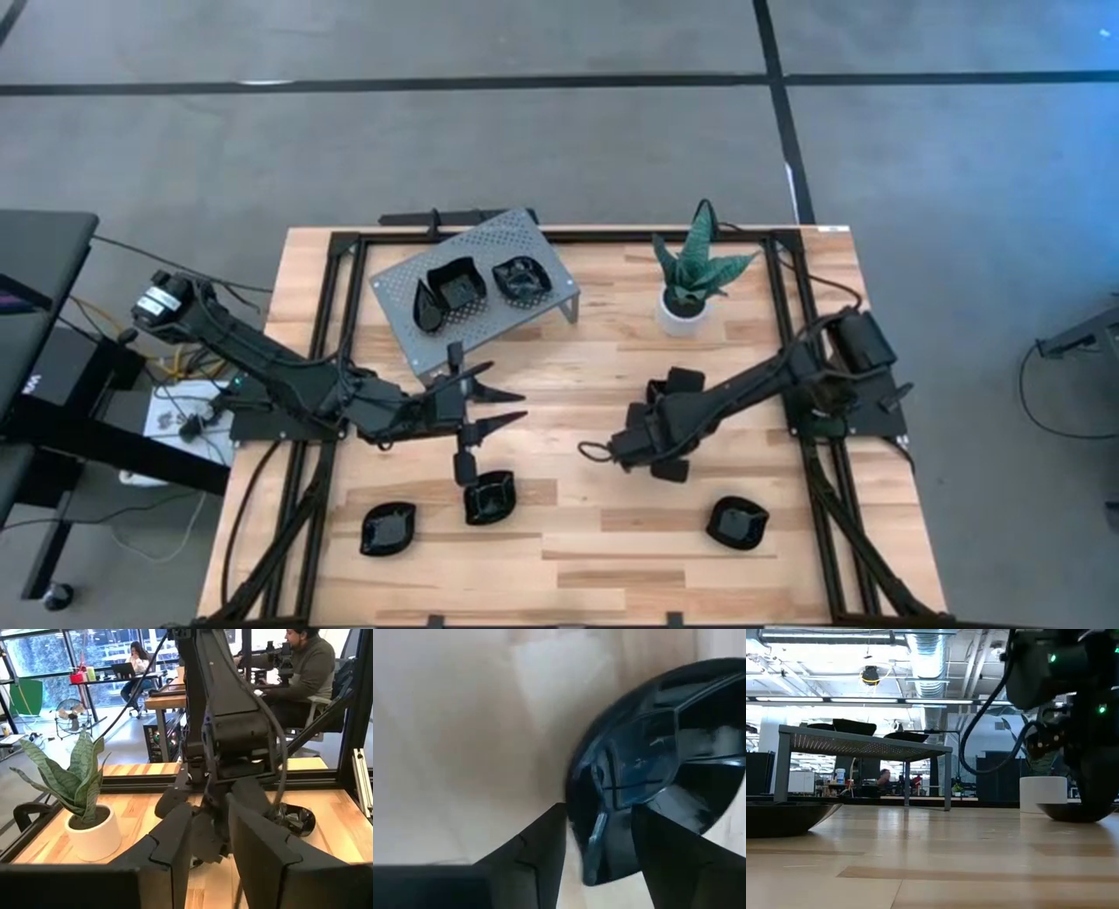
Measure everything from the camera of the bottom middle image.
What's the depth of the glossy black mini plate seen at <668, 745> in this frame? (Unit: cm)
Answer: 10.3
Give me the range from the camera to pixel <676, 882>. (Unit: cm)
Answer: 6.6
Between pixel <672, 889> and the glossy black mini plate seen at <668, 745>, what's the distance? (Unit: cm)
Answer: 5.7
